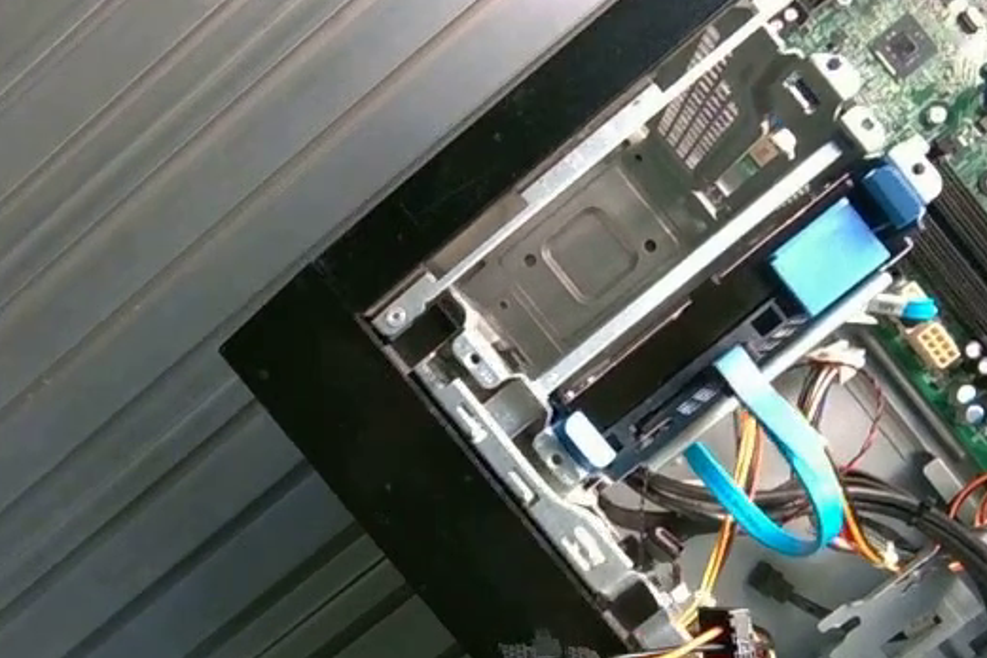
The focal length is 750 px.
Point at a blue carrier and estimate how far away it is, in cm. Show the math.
Position in the image: (832, 255)
Edges: (573, 454), (915, 191)
Size in pixels = sqrt((915 - 573)^2 + (454 - 191)^2) = 431 px
Actual size ≈ 11.3 cm
Distance from the camera = focal length * actual size / size in pixels = 750 * 11.3 / 431 = 19.7 cm
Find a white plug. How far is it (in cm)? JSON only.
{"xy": [737, 655], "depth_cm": 17.5}
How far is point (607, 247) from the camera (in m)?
0.358
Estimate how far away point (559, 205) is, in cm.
35.6
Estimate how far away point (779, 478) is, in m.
0.347
